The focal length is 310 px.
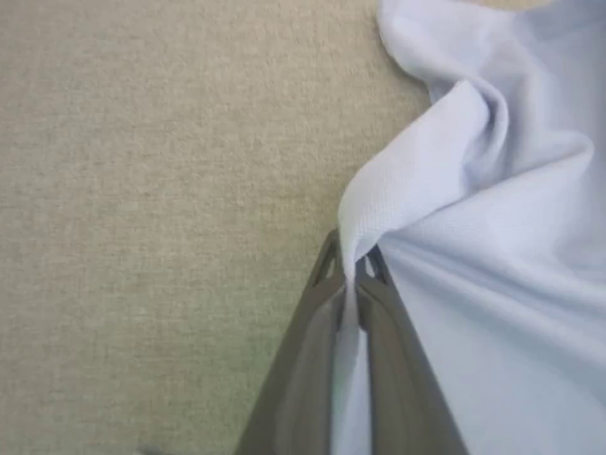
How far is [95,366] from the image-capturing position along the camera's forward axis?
0.450 ft

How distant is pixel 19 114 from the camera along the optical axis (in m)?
0.16

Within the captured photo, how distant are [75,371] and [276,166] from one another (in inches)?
4.79

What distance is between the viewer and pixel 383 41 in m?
0.15

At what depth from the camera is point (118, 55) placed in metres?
0.17

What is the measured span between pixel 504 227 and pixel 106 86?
0.20m

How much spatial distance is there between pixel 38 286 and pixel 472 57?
0.762 feet

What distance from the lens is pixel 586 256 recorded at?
0.12 metres

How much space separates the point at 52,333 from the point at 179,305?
5.7 cm

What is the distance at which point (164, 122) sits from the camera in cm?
15.4

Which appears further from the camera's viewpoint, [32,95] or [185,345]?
[32,95]

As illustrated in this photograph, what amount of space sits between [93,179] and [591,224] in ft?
0.75

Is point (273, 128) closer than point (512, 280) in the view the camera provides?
No

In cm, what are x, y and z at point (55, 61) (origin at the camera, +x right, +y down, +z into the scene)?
(-13.2, -8.8, 16.9)

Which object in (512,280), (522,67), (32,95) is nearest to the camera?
(512,280)

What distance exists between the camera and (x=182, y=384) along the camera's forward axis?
13.2 cm

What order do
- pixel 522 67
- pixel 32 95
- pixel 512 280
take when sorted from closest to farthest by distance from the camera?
pixel 512 280, pixel 522 67, pixel 32 95

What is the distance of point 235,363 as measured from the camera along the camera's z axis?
0.431 ft

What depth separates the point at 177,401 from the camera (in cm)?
13.2

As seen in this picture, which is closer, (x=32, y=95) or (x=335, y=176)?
(x=335, y=176)

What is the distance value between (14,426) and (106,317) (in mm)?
61

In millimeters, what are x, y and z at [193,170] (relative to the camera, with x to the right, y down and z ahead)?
(-50, -27, 147)

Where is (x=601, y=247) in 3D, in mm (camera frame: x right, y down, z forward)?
(130, 9, 118)
